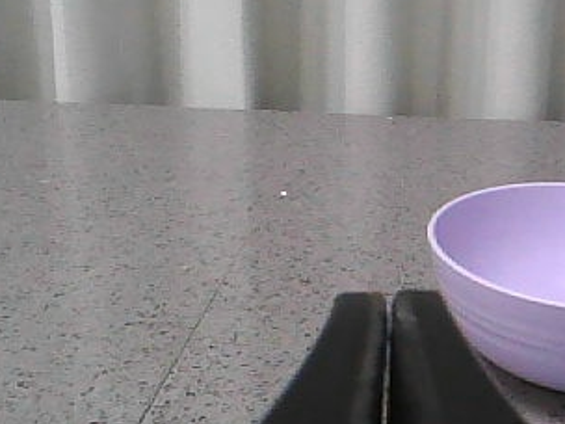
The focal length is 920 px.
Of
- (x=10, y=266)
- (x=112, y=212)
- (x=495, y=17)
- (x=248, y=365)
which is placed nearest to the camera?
(x=248, y=365)

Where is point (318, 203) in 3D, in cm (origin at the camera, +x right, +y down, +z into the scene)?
(2.3, -0.5, 59.5)

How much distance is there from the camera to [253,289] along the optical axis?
48.3 centimetres

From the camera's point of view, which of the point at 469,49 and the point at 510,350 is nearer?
the point at 510,350

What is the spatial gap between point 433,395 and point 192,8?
0.748 metres

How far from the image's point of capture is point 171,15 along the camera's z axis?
0.831 m

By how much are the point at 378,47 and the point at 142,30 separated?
217 millimetres

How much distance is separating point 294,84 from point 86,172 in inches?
9.20

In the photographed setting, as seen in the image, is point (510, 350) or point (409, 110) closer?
point (510, 350)

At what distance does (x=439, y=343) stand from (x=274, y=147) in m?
0.615

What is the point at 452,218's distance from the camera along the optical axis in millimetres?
417

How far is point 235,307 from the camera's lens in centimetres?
46.4

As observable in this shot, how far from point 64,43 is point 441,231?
52.3 cm

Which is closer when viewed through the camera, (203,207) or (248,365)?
(248,365)

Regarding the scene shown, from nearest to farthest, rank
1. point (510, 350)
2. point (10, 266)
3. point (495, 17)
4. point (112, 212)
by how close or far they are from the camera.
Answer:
point (510, 350) → point (10, 266) → point (112, 212) → point (495, 17)

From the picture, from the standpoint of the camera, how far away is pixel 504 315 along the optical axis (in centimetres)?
34.4

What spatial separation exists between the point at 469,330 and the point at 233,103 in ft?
1.580

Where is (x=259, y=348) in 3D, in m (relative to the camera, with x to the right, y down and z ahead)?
(-0.010, 0.061, 0.427)

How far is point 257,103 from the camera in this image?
32.32 inches

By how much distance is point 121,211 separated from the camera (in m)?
0.594

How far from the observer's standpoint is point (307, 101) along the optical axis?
0.826 m

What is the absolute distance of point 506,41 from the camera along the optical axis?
756 millimetres

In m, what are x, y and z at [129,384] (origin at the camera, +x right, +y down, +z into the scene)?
(-0.063, 0.071, 0.405)
